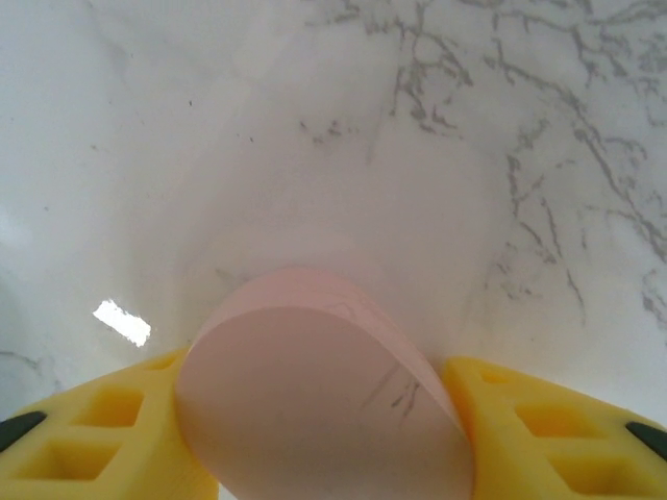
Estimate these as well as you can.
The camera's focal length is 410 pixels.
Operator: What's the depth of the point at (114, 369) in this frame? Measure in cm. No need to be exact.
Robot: Its depth is about 9 cm.
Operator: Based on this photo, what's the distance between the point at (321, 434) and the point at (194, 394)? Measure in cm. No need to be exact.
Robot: Roughly 2 cm in a straight line.
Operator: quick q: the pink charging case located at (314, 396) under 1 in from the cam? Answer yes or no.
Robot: No
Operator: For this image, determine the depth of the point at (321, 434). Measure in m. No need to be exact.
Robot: 0.07 m or so.
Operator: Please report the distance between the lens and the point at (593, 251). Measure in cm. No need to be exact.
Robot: Somewhere near 8 cm.
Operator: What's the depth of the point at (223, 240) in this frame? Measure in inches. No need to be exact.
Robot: The point at (223, 240) sits about 3 in away.
